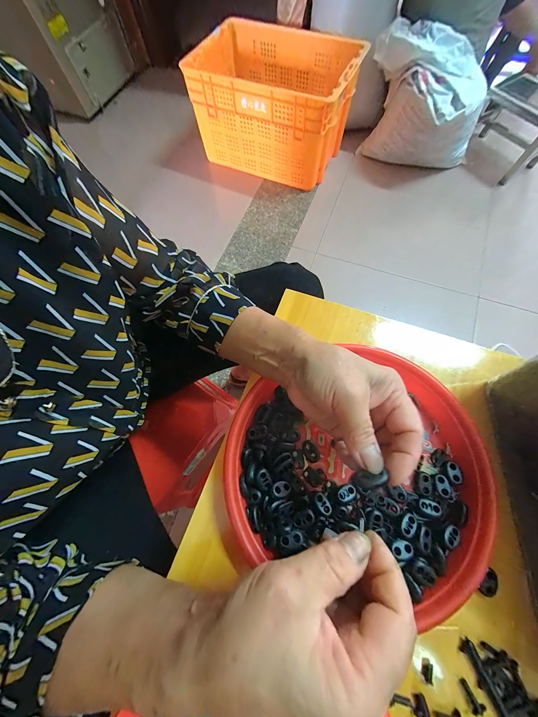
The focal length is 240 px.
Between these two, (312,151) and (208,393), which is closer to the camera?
(208,393)

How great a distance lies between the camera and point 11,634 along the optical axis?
0.172 m

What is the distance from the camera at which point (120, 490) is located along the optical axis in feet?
1.200

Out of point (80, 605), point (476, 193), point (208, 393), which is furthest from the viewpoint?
point (476, 193)

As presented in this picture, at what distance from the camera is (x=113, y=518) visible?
1.070ft

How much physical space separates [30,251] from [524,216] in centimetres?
177.0

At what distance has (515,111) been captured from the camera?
95.4cm

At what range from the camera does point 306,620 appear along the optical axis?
11.1 centimetres

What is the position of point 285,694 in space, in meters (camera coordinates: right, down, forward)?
(0.007, 0.135, 0.098)

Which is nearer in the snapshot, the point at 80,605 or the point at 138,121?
the point at 80,605

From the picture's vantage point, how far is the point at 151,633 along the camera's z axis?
0.145m

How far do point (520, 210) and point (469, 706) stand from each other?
1.683m

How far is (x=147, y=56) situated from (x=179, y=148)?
1.858ft

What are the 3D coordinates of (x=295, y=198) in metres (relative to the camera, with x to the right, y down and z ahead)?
(0.119, -0.714, 1.086)

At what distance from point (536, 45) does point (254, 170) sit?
5.730 feet

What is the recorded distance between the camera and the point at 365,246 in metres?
1.808

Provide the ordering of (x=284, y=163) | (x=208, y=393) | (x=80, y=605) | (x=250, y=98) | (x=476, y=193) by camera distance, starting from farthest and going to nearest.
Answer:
1. (x=476, y=193)
2. (x=284, y=163)
3. (x=250, y=98)
4. (x=208, y=393)
5. (x=80, y=605)

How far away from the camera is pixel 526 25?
125.5 centimetres

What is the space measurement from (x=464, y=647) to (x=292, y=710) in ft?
0.672

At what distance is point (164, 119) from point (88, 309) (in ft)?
5.943

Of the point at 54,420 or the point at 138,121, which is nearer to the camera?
the point at 54,420

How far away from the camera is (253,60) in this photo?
104.6 centimetres

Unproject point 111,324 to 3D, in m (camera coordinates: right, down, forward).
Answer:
(-0.140, -0.030, 0.216)
